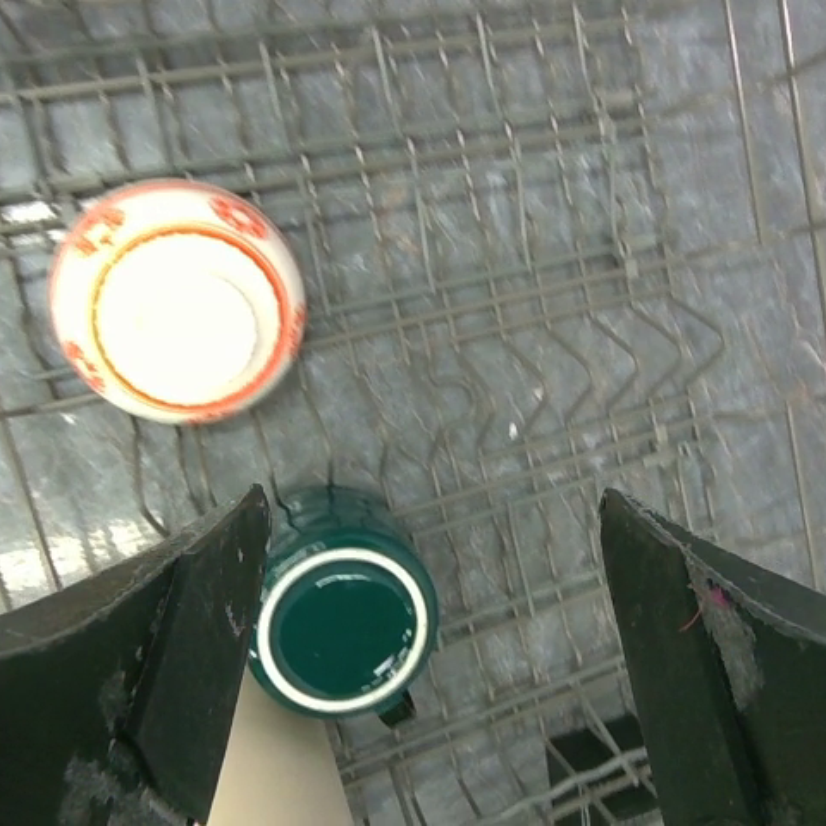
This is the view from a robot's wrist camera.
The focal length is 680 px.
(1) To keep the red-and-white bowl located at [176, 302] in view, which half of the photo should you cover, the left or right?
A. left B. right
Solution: B
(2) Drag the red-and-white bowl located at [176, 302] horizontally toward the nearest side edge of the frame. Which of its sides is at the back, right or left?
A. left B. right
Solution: B
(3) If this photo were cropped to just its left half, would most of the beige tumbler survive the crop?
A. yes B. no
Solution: A
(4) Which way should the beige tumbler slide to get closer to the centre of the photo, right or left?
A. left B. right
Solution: B
